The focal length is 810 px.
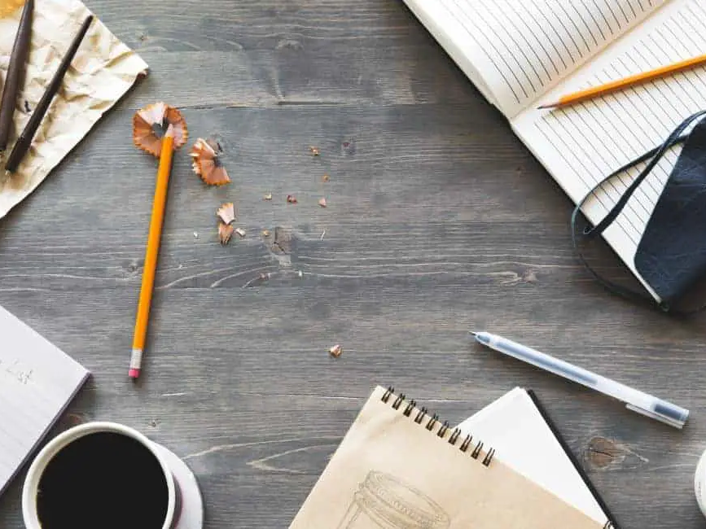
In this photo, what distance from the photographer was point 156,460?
0.64 meters

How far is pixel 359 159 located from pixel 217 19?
0.21m

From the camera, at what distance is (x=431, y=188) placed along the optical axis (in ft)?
2.58

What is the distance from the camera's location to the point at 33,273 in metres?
0.81

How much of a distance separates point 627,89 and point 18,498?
69cm

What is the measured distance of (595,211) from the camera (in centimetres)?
75

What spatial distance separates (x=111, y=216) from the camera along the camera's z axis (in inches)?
31.8

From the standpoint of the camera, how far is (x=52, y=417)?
2.53ft

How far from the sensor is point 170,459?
723mm

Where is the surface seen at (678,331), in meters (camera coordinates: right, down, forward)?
(0.31, 0.06, 0.75)

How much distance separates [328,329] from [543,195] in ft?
0.80

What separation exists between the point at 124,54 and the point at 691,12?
1.82 ft

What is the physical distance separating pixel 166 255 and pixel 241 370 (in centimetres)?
14

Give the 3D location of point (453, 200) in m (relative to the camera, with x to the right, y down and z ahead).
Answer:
(0.10, -0.06, 0.78)

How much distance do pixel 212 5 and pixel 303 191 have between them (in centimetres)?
21

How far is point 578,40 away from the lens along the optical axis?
76 cm

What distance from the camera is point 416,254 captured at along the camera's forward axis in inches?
30.6

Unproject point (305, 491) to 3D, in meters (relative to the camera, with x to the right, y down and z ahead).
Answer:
(-0.04, 0.21, 0.76)
